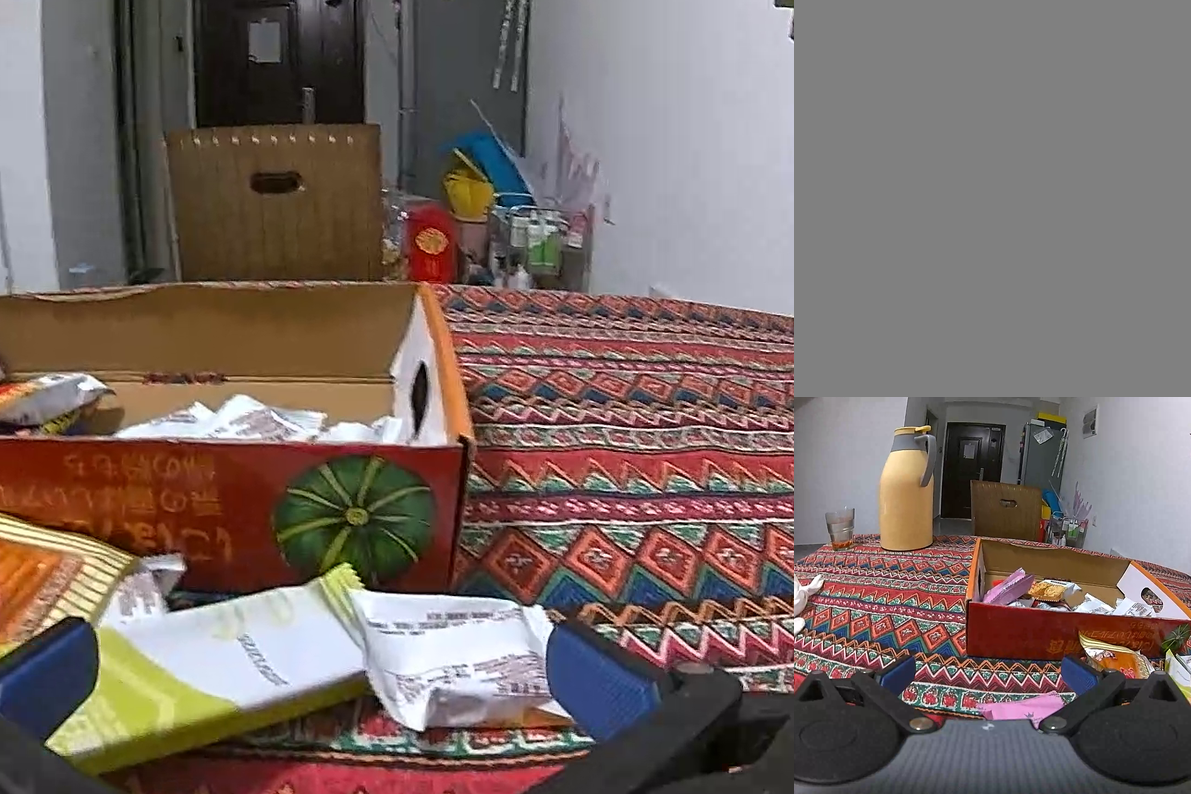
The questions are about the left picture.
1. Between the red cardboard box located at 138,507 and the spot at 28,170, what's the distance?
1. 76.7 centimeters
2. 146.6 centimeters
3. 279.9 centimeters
3
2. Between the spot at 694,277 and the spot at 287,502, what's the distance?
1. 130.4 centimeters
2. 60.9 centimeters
1
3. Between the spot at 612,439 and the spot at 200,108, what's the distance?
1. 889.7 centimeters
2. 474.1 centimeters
2
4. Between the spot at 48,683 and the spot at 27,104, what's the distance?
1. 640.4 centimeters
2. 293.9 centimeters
2
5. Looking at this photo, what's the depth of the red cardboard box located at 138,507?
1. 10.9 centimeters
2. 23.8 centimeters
2
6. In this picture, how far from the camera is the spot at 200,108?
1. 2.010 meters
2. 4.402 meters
2
